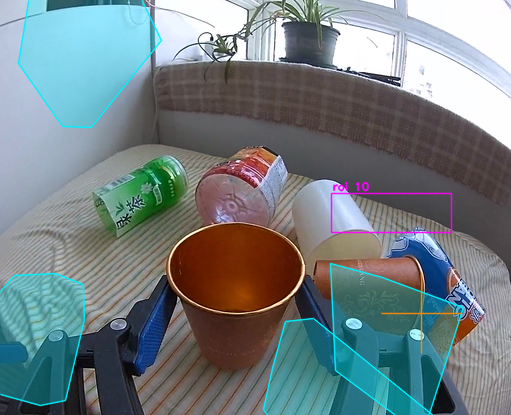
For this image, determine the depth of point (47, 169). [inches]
About 13.2 in

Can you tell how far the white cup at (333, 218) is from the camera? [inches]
About 7.3 in

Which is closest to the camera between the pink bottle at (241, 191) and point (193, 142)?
The pink bottle at (241, 191)

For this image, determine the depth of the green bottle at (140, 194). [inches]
About 9.4 in

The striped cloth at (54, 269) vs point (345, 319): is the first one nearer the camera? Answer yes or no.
No

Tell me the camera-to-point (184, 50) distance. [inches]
About 22.2 in

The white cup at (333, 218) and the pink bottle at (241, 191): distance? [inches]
About 3.4 in

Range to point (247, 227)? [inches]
About 5.3 in

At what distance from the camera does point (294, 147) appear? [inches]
About 18.5 in

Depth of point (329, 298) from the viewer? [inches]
About 5.7 in

